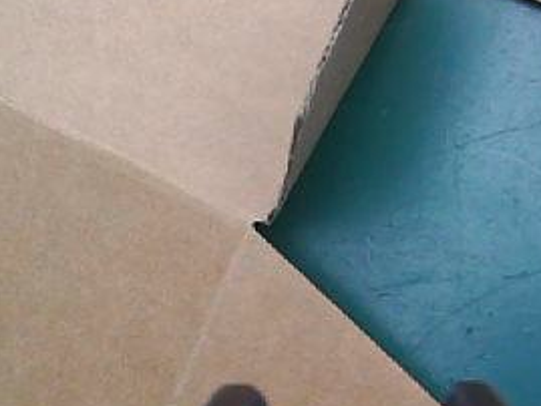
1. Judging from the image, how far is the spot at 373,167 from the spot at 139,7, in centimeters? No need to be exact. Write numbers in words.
Nine centimetres
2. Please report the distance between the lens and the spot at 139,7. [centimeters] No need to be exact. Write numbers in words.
Thirty-three centimetres
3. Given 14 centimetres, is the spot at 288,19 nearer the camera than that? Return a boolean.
False
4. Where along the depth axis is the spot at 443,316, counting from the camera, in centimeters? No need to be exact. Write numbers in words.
Twenty-nine centimetres
